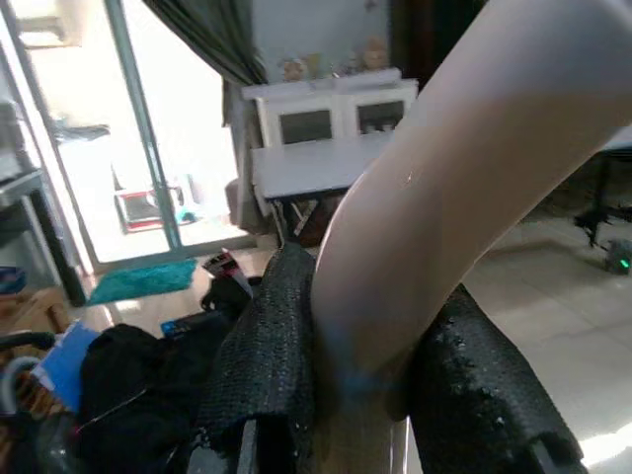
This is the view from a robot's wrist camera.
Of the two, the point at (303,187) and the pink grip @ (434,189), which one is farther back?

The point at (303,187).

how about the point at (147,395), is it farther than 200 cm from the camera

Nope.

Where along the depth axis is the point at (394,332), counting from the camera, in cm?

About 6.3 cm.

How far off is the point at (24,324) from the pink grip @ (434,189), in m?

About 1.210 m.

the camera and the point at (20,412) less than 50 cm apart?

Nope.

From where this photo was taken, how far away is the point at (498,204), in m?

About 0.058 m.

